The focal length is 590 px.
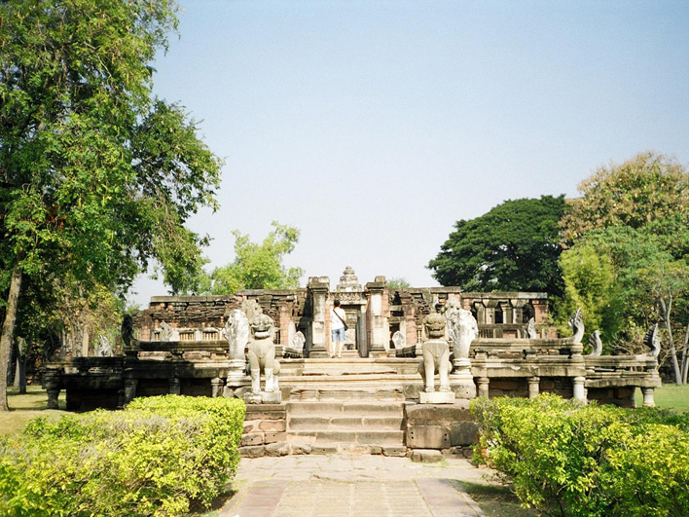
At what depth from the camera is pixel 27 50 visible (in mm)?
13497

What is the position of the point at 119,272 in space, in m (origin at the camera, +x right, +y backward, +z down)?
(-6.77, -17.89, 0.41)

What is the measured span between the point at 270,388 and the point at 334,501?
162 inches

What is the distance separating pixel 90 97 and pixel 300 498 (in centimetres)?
1118

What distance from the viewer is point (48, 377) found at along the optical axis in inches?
658

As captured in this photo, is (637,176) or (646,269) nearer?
(646,269)

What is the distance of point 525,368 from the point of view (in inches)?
637

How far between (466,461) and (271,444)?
3.44 meters

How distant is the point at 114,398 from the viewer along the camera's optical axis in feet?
57.1

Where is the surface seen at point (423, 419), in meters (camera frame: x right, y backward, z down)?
(1.33, -9.89, 2.70)

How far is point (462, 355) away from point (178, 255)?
29.8 ft

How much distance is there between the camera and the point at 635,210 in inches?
1430

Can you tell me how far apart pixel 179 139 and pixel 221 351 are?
6576 millimetres

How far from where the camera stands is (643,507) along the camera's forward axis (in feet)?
13.5

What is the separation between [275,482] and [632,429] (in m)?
4.98

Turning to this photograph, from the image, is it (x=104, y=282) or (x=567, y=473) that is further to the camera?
(x=104, y=282)

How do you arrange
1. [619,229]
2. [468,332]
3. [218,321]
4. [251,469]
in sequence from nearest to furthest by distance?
[251,469] < [468,332] < [218,321] < [619,229]

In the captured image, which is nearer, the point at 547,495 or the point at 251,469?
the point at 547,495

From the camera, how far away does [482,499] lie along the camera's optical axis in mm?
7085

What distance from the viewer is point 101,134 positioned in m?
13.8

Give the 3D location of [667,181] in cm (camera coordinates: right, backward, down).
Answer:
(1999, -3617, -476)

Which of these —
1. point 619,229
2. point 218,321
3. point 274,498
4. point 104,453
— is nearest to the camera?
point 104,453

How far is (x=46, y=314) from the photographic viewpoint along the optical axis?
2063cm
